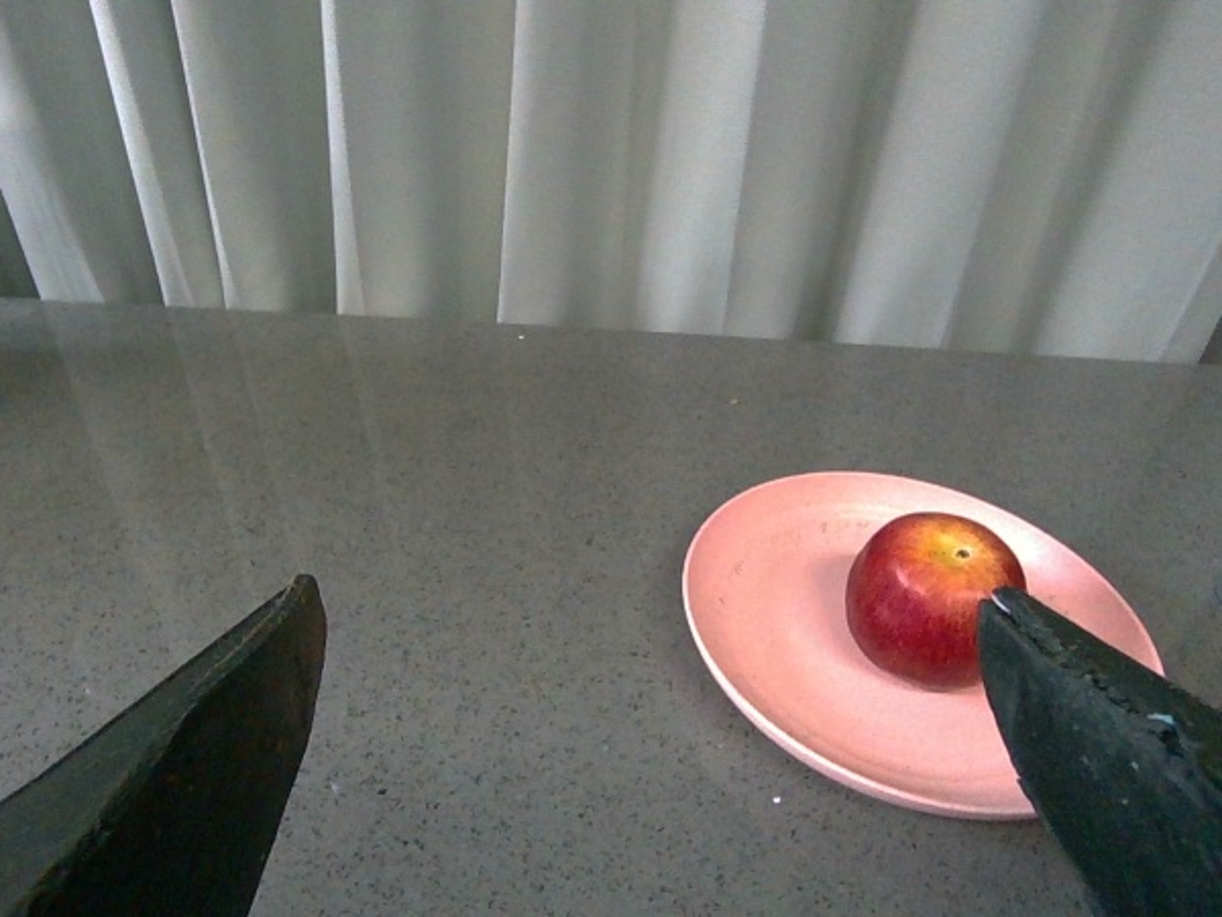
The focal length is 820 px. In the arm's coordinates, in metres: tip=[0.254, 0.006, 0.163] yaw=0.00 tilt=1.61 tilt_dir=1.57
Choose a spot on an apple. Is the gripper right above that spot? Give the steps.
Apple: pixel (927, 596)
Where the gripper would land: below the image
Offset right in the image ≈ 0.154 m
Offset up in the image ≈ 0.204 m
Image right, in the arm's axes = (cos(yaw), sin(yaw)) = (cos(0.00), sin(0.00)) = (1.000, 0.000)
Image up, in the arm's axes = (-sin(yaw), cos(yaw)) = (0.000, 1.000)
Move = offset right × image right + offset up × image up = 0.154 × (1.000, 0.000) + 0.204 × (0.000, 1.000) = (0.154, 0.204) m
New position = tip + move = (0.254, 0.006) + (0.154, 0.204) = (0.408, 0.210) m
Length of the move = √(0.154² + 0.204²) = 0.256 m
Lined up (within 0.02 m)? 0.256 ≥ 0.02, so no
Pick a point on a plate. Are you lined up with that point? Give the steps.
Plate: pixel (774, 614)
Where the gripper would land: below the image
Offset right in the image ≈ 0.105 m
Offset up in the image ≈ 0.254 m
Image right, in the arm's axes = (cos(yaw), sin(yaw)) = (cos(0.00), sin(0.00)) = (1.000, 0.000)
Image up, in the arm's axes = (-sin(yaw), cos(yaw)) = (0.000, 1.000)
Move = offset right × image right + offset up × image up = 0.105 × (1.000, 0.000) + 0.254 × (0.000, 1.000) = (0.105, 0.254) m
New position = tip + move = (0.254, 0.006) + (0.105, 0.254) = (0.359, 0.260) m
Length of the move = √(0.105² + 0.254²) = 0.275 m
Lined up (within 0.02 m)? 0.275 ≥ 0.02, so no
